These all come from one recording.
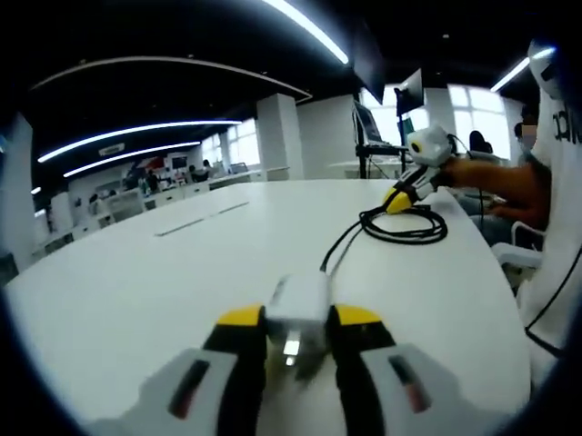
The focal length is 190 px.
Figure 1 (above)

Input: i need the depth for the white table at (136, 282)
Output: Approx. 0.181 m.
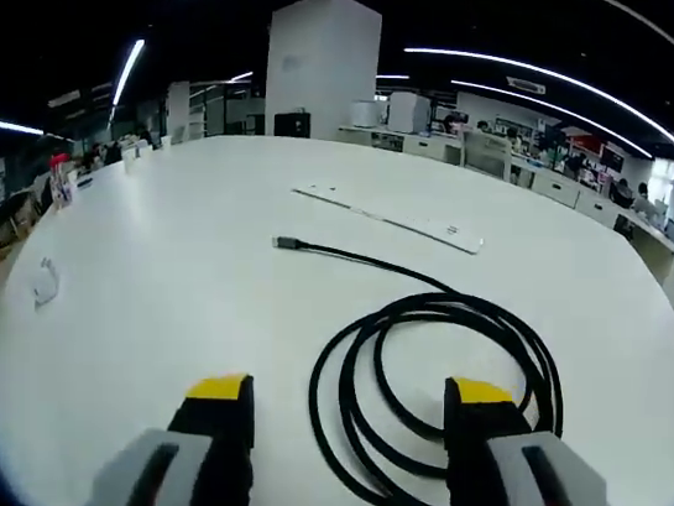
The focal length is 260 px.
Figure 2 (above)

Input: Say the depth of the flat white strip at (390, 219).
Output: Approx. 0.335 m.
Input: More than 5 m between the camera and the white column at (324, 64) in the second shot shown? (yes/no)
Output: No.
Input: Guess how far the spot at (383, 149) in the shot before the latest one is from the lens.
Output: Approx. 0.778 m.
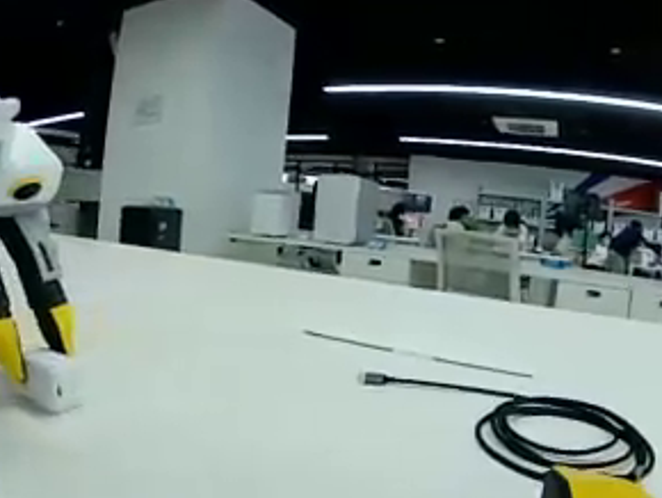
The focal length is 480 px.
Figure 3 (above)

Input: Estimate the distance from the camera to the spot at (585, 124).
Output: Approx. 5.034 m.
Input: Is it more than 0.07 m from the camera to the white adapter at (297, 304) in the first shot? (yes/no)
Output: Yes.
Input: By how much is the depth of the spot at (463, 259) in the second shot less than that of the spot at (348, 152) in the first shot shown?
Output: 4.620 m.
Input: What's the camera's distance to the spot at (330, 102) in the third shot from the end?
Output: Approx. 4.680 m.
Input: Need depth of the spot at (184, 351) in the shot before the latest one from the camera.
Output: Approx. 0.141 m.
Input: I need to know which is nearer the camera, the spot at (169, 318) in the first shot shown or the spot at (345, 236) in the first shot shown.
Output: The spot at (169, 318) in the first shot shown.
